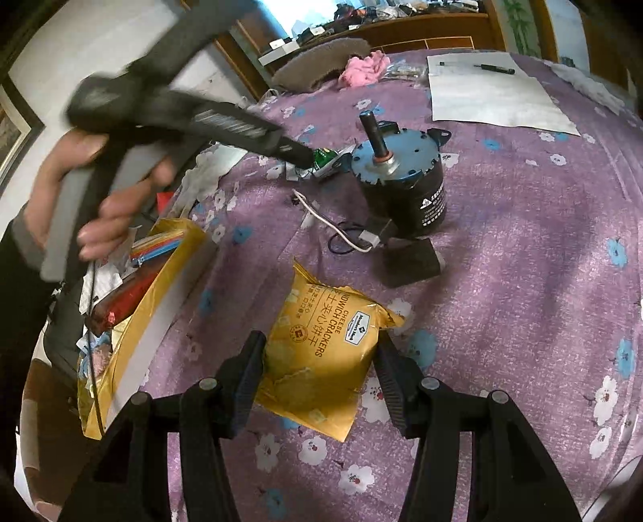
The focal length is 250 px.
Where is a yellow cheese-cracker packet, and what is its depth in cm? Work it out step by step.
Pixel: (322, 339)
Endpoints: (271, 330), (366, 376)
Size in the image = √((366 - 271)² + (376 - 330)²) = 106 px
Actual size ≈ 4.7 cm
Distance = focal length · actual size / size in the image = 250 · 4.7 / 106 = 11.1 cm
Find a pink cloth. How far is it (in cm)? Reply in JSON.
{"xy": [360, 73], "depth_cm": 33.8}
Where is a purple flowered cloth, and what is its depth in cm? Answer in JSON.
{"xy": [514, 220], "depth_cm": 12.4}
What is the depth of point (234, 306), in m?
0.20
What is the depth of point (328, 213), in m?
0.20
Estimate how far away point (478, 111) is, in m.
0.19
